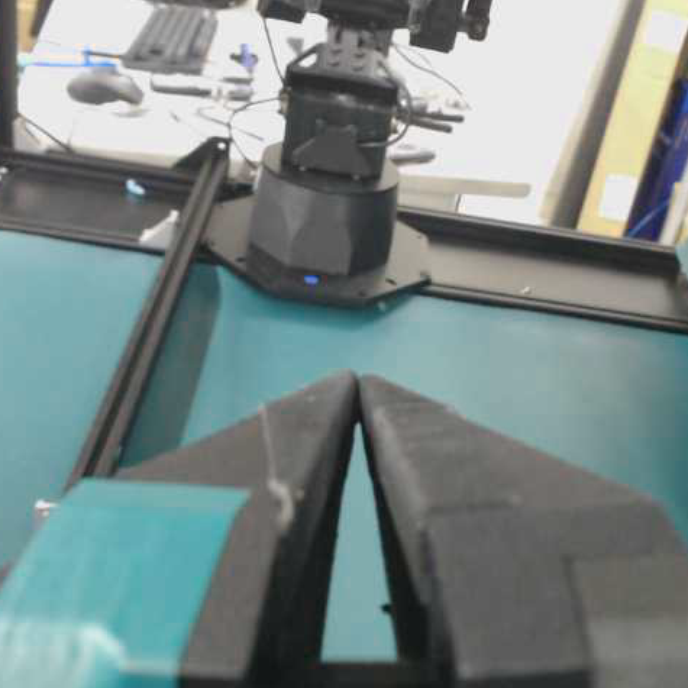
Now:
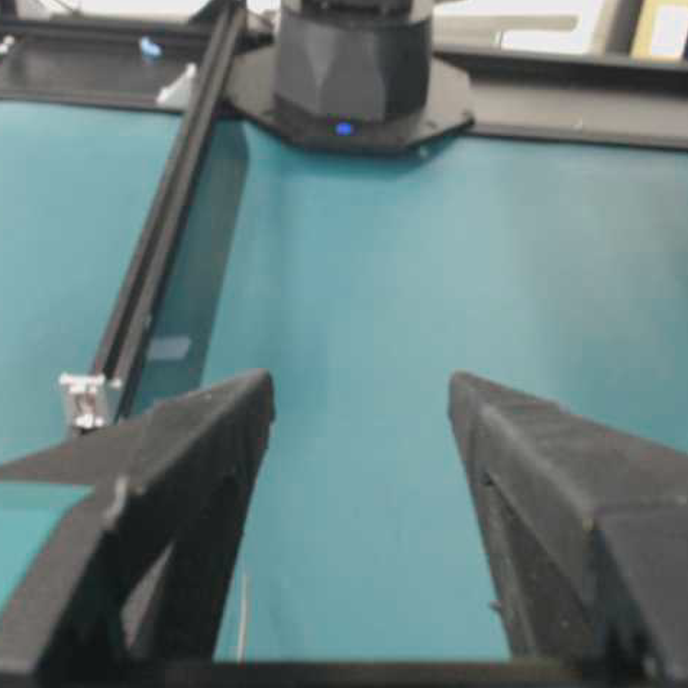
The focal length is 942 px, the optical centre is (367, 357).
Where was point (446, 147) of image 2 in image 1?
[404, 303]
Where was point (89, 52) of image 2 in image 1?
[77, 188]
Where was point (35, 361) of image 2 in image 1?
[6, 482]
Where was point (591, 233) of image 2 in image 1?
[531, 393]
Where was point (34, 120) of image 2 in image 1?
[21, 251]
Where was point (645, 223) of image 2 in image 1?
[580, 387]
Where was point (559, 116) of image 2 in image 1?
[508, 281]
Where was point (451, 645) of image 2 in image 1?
out of view
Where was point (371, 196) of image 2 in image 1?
[331, 344]
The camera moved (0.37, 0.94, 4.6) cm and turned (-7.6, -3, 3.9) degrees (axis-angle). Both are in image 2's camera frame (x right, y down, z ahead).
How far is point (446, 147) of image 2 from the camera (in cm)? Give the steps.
Match in image 1: (404, 303)
Lens distortion: small
With the camera's turn undone = (404, 303) rotated by (7.6, 3, -3.9) degrees = (446, 171)
Shift in y = 171 - 147 = 24 px
Pixels from centre = 171 - 357 = -186 px
Depth = (focal length × move down - pixels from centre × move ahead) / shift = (942 × 0.94 - (-186) × 4.6) / 24 = (885.48 - (-855.6)) / 24 = 1741.08 / 24 = 72.5 cm
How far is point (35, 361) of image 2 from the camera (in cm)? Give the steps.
Match in image 1: (6, 482)
Lens distortion: small
With the camera's turn undone = (6, 482) rotated by (7.6, 3, -3.9) degrees = (70, 377)
Shift in x = 70 - 35 = 35 px
Pixels from centre = 70 - 367 = -297 px
Depth = (focal length × move right - pixels from centre × move ahead) / shift = (942 × 0.37 - (-297) × 4.6) / 35 = (348.54 - (-1366.2)) / 35 = 1714.74 / 35 = 49.0 cm
